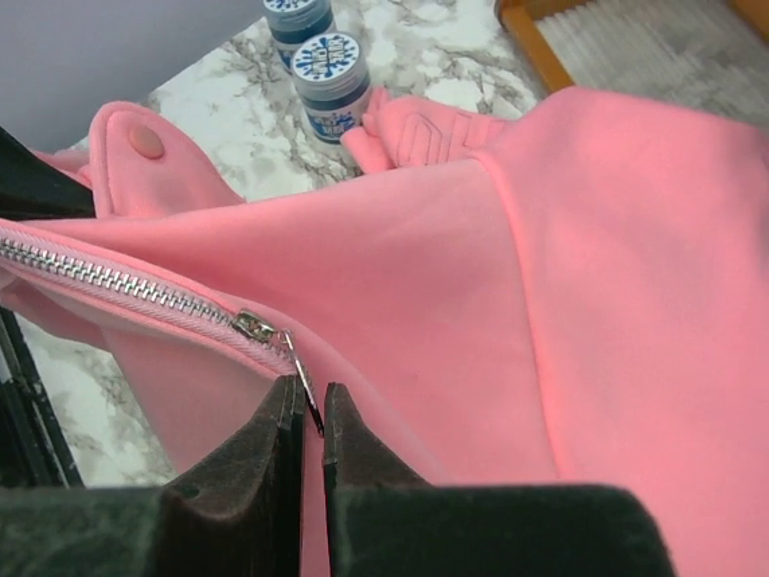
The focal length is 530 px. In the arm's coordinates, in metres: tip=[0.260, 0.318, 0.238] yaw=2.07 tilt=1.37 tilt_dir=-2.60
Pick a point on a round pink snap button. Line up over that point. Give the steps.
Round pink snap button: pixel (145, 140)
Where the gripper would land: (405, 516)
Gap right in the image ≈ -0.073 m
Gap up in the image ≈ 0.115 m
Image right, in the arm's axes = (cos(yaw), sin(yaw)) = (cos(2.07), sin(2.07)) = (-0.479, 0.878)
Image up, in the arm's axes = (-sin(yaw), cos(yaw)) = (-0.878, -0.479)
Move = gap right × image right + gap up × image up = -0.073 × (-0.479, 0.878) + 0.115 × (-0.878, -0.479) = (-0.066, -0.119) m
Goal = tip + move = (0.260, 0.318) + (-0.066, -0.119) = (0.194, 0.199) m
Length of the move = √((-0.066)² + (-0.119)²) = 0.136 m
Already lined up (within 0.02 m)? 0.136 ≥ 0.02, so no
